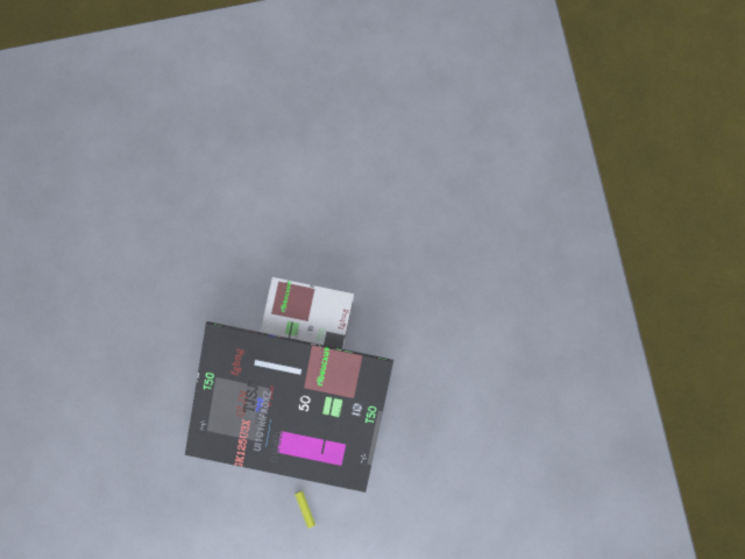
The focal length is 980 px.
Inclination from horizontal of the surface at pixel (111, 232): 0°
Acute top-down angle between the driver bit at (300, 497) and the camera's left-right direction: 68°
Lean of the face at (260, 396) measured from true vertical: 67°
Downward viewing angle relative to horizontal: 81°
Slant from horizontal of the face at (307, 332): 0°
